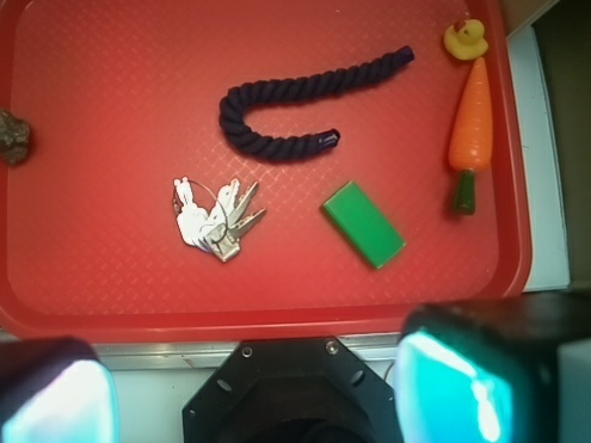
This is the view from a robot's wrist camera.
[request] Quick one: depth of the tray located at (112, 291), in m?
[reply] 0.276 m.
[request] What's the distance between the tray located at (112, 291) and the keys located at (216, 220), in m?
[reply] approx 0.093 m
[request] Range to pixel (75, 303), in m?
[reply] I'd say 0.272 m.
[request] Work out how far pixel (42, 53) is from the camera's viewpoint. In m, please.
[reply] Close to 0.288 m.
